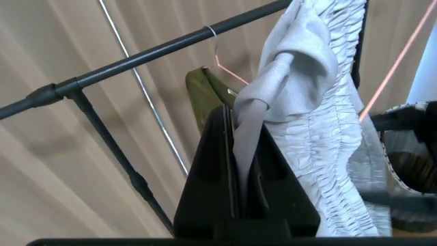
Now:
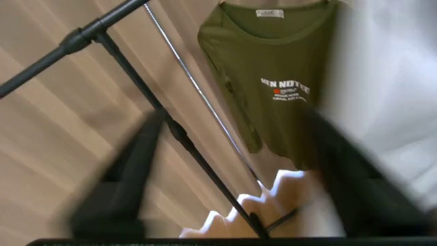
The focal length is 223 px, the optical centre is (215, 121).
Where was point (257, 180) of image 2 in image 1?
hidden
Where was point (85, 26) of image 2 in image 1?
[60, 84]
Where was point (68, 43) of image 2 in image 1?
[37, 97]
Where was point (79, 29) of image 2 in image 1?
[53, 85]
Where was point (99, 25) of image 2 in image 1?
[75, 85]
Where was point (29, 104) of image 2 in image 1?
out of view
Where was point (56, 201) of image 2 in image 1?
out of view
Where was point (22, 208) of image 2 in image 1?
out of view
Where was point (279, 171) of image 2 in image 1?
hidden
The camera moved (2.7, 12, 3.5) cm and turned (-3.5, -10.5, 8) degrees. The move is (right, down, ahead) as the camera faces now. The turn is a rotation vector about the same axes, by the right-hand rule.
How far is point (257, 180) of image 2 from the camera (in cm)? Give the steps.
Match in image 1: hidden, so can't triangulate
Depth ≈ 105.9 cm
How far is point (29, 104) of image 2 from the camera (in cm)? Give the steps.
Match in image 1: out of view, so can't triangulate
Depth ≈ 60.7 cm
